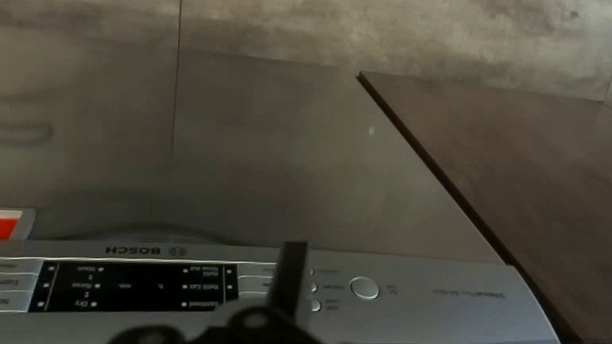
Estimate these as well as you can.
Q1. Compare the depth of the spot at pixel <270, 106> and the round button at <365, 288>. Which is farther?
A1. the spot at pixel <270, 106>

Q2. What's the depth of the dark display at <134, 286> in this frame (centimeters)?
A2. roughly 37.9 centimeters

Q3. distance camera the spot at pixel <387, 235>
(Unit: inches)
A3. roughly 19.3 inches

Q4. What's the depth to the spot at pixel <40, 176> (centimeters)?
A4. roughly 49.6 centimeters

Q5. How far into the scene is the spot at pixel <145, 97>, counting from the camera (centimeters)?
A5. roughly 72.6 centimeters

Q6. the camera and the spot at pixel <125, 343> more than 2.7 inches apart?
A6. yes

